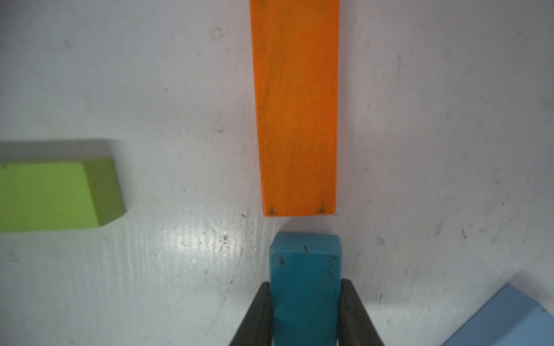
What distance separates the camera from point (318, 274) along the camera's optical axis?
3.11 inches

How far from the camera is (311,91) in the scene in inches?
2.76

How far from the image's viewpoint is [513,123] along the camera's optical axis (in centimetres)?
8.2

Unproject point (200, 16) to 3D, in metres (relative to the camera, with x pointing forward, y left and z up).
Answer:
(0.075, 0.027, 0.053)

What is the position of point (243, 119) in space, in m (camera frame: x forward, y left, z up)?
(0.083, 0.013, 0.020)

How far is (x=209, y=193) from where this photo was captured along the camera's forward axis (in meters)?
0.088

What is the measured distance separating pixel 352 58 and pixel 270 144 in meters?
0.046

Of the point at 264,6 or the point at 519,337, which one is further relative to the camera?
the point at 519,337

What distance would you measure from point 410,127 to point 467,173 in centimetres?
3.5

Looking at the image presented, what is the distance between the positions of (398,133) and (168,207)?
103 millimetres

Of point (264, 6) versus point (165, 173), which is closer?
point (264, 6)

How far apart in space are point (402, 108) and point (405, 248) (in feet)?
0.202

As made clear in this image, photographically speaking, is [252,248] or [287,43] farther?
[252,248]

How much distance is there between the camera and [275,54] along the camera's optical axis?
66mm

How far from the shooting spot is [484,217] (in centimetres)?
9.0

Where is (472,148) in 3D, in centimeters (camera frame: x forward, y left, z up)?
(8.4, -8.7, 1.0)

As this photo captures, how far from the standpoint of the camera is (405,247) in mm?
93

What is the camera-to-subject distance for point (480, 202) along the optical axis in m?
0.088

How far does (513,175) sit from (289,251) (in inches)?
4.27

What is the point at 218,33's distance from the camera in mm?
76

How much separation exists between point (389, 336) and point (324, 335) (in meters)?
0.050
